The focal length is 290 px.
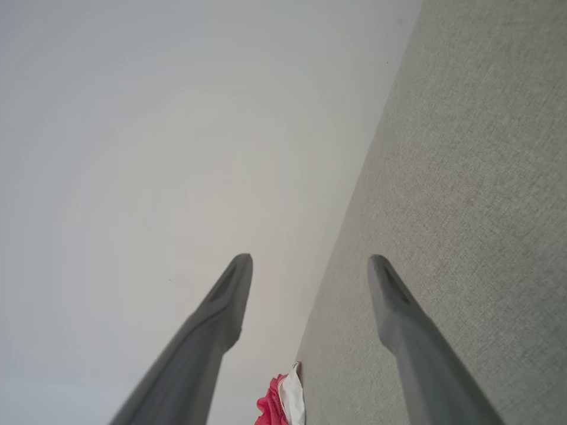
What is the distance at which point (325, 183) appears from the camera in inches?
25.10

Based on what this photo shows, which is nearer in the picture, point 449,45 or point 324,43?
point 449,45

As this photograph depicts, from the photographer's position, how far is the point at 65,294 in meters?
0.786

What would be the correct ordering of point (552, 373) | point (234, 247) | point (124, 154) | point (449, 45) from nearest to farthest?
1. point (552, 373)
2. point (449, 45)
3. point (124, 154)
4. point (234, 247)

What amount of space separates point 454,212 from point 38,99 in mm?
688

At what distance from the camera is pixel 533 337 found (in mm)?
121

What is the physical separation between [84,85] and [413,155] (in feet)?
1.866

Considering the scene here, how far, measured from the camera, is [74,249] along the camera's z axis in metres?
0.711

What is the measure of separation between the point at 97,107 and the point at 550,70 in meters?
0.640

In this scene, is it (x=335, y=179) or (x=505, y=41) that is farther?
(x=335, y=179)

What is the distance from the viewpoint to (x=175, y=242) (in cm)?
70.5

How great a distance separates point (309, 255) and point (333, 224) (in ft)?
0.352

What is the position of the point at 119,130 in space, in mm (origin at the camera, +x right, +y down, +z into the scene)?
(-308, -154, 573)

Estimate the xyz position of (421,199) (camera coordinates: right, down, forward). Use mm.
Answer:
(106, -10, 219)

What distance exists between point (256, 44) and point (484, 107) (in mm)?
436

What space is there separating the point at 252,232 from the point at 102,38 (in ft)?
1.477

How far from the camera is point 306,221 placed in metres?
0.686

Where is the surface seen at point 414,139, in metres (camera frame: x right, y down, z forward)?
(0.115, -0.064, 0.248)

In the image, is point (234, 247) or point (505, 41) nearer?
point (505, 41)

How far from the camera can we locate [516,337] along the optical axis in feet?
0.422

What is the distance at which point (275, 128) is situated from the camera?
577 mm

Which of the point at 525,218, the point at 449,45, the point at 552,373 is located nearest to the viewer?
the point at 552,373

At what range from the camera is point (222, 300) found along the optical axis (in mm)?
88
